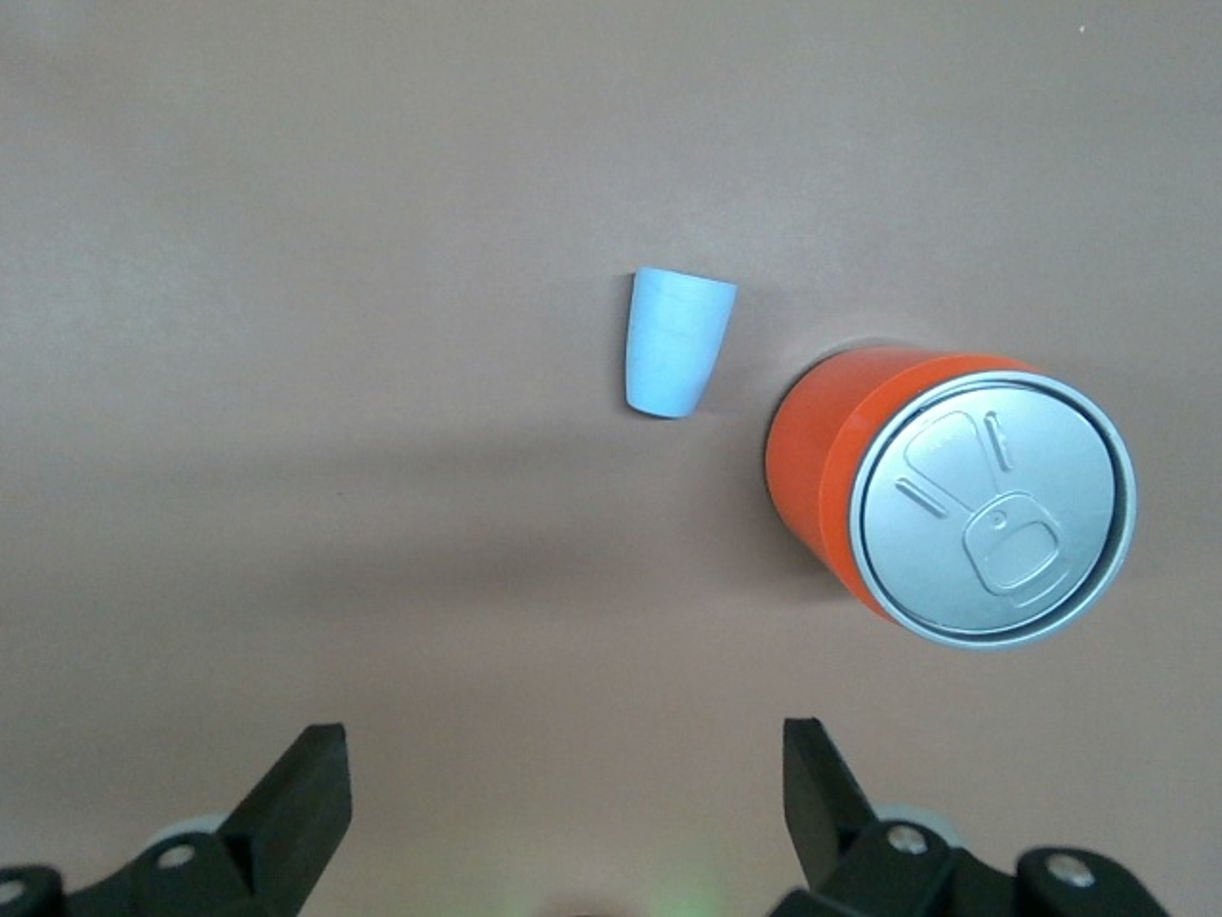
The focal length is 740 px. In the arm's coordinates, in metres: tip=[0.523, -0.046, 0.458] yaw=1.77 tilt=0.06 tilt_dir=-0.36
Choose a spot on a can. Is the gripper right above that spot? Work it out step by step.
Can: pixel (961, 486)
Going straight down, the gripper lands at: (613, 442)
Gap right in the image ≈ 0.203 m
Gap up in the image ≈ 0.000 m
Image right, in the arm's axes = (cos(yaw), sin(yaw)) = (cos(1.77), sin(1.77)) = (-0.198, 0.980)
Image up, in the arm's axes = (-sin(yaw), cos(yaw)) = (-0.980, -0.198)
Move = gap right * image right + gap up * image up = 0.203 * (-0.198, 0.980) + 0.000 * (-0.980, -0.198) = (-0.040, 0.199) m
Goal = tip + move = (0.523, -0.046) + (-0.040, 0.199) = (0.483, 0.153) m
Distance to move = sqrt((-0.040)^2 + 0.199^2) = 0.203 m
Lined up (within 0.02 m)? 0.203 >= 0.02, so no
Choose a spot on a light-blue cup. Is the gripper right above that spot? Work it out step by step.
Light-blue cup: pixel (680, 310)
Going straight down, the gripper lands at: (613, 442)
Gap right in the image ≈ 0.052 m
Gap up in the image ≈ 0.106 m
Image right, in the arm's axes = (cos(yaw), sin(yaw)) = (cos(1.77), sin(1.77)) = (-0.198, 0.980)
Image up, in the arm's axes = (-sin(yaw), cos(yaw)) = (-0.980, -0.198)
Move = gap right * image right + gap up * image up = 0.052 * (-0.198, 0.980) + 0.106 * (-0.980, -0.198) = (-0.114, 0.030) m
Goal = tip + move = (0.523, -0.046) + (-0.114, 0.030) = (0.409, -0.016) m
Distance to move = sqrt((-0.114)^2 + 0.030^2) = 0.118 m
Lined up (within 0.02 m)? 0.118 >= 0.02, so no
